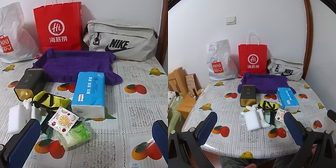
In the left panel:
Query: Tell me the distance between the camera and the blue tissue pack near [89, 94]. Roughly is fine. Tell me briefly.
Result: That's 36 cm.
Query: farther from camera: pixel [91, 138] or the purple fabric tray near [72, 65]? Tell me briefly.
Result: Probably the purple fabric tray near [72, 65].
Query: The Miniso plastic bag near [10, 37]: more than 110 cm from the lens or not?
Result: nope
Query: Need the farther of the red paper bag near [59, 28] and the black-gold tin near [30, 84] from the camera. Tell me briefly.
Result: That's the red paper bag.
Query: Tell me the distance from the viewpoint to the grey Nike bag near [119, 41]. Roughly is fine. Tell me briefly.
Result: 58 cm or so.
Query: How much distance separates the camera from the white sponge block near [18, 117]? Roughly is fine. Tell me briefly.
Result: 32 cm.
